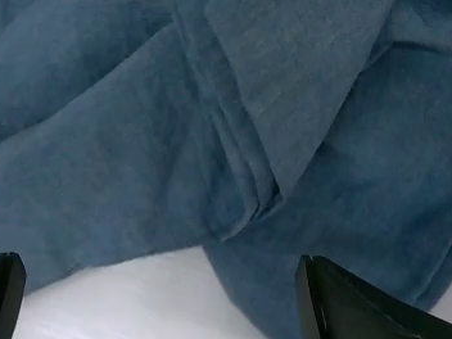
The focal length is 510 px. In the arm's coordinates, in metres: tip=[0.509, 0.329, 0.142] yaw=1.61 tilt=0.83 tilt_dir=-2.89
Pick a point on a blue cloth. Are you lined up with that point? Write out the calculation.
Blue cloth: pixel (258, 80)
Spot straight below the gripper: (206, 231)
Offset right in the picture ≈ 0.026 m
Offset up in the picture ≈ 0.060 m
Picture right, in the arm's axes = (cos(yaw), sin(yaw)) = (cos(1.61), sin(1.61)) = (-0.039, 0.999)
Picture up, in the arm's axes = (-sin(yaw), cos(yaw)) = (-0.999, -0.039)
Move = offset right × picture right + offset up × picture up = 0.026 × (-0.039, 0.999) + 0.060 × (-0.999, -0.039) = (-0.061, 0.024) m
Target = tip + move = (0.509, 0.329) + (-0.061, 0.024) = (0.448, 0.353) m
Length of the move = √((-0.061)² + 0.024²) = 0.066 m
Lined up (within 0.02 m)? 0.066 ≥ 0.02, so no
